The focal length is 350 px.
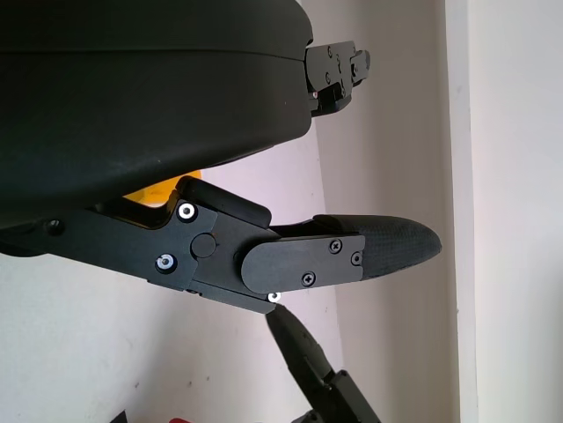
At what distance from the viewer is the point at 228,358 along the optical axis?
1.009ft

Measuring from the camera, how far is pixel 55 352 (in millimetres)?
169

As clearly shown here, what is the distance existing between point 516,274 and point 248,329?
1.415 ft

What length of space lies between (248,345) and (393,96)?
1.332 feet

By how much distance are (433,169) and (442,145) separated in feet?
0.120

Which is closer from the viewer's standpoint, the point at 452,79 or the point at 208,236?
the point at 208,236

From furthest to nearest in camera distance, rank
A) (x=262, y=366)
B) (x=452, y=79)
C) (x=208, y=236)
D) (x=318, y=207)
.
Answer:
(x=318, y=207), (x=452, y=79), (x=262, y=366), (x=208, y=236)

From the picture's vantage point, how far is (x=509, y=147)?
0.485 metres

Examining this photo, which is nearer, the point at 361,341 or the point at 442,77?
the point at 442,77

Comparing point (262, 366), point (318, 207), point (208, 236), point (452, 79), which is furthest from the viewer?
point (318, 207)

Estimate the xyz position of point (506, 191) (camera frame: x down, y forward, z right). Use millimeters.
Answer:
(-24, 499, 328)

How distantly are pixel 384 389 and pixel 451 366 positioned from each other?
132 mm

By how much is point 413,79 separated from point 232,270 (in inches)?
19.93

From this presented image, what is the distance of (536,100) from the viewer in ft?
1.525

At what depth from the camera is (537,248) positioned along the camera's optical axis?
0.507 m

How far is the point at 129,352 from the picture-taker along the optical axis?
0.691 feet

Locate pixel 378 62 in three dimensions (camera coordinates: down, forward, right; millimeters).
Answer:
(-220, 516, 146)

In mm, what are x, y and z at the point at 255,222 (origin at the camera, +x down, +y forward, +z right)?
(3, 85, -6)

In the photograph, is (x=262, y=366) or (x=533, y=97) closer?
(x=262, y=366)

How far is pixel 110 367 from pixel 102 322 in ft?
0.089

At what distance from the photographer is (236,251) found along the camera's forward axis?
8.4 cm

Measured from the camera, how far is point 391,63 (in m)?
0.509

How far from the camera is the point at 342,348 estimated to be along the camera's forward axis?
2.085ft
